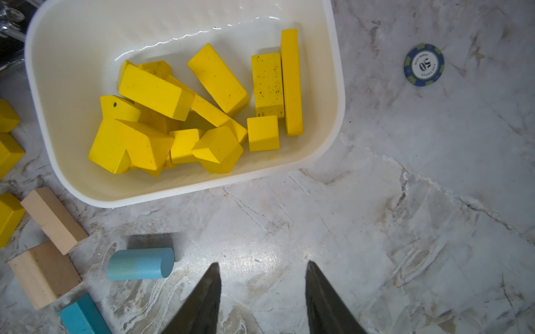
Which way should a virtual pan shift the view, right or left, so that the blue cylinder near 149,263 drifts toward the centre?
A. right
B. left
B.
Rejecting the object shown lower in the frame, which of the blue cylinder near 149,263 or the yellow cube near 218,150 would be chosen?
A. the blue cylinder
B. the yellow cube
B.
